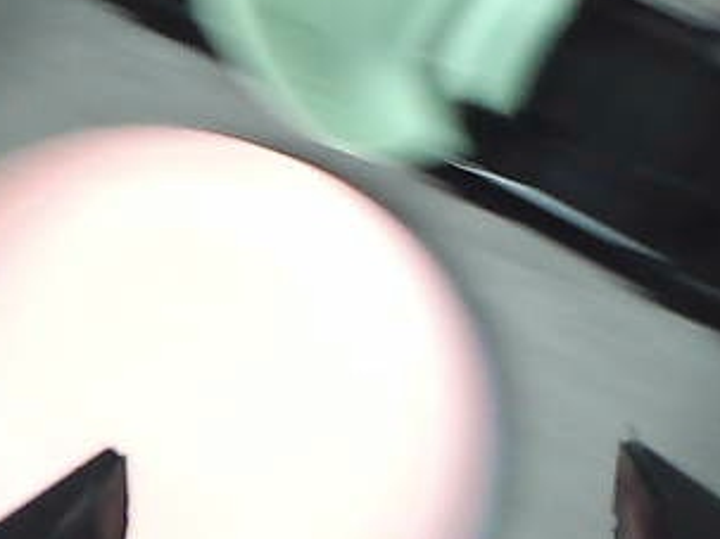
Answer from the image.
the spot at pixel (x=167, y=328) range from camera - 16 in
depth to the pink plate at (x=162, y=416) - 15 in
